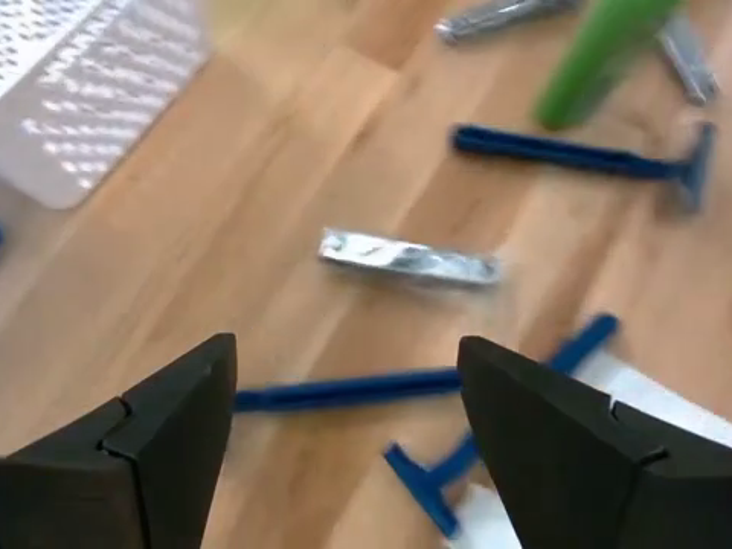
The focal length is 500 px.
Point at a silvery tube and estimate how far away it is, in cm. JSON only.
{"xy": [409, 261], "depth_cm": 21.8}
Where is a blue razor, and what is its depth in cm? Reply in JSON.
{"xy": [345, 392], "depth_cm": 20.6}
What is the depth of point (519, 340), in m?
0.22
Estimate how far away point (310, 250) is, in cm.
23.5
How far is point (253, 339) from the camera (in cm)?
22.3
